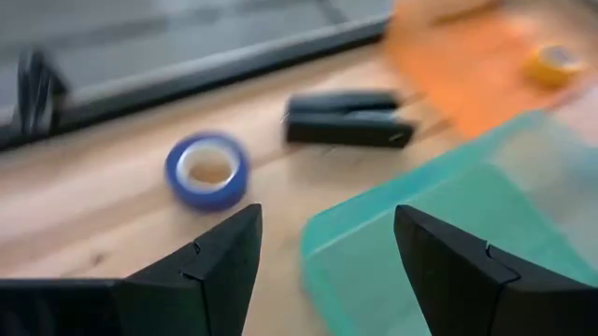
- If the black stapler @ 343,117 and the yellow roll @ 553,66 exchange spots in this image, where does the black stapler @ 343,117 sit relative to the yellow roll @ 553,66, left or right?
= right
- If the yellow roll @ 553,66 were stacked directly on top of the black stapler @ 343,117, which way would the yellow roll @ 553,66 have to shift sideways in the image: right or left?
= left
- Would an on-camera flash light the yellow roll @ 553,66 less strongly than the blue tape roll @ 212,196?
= yes
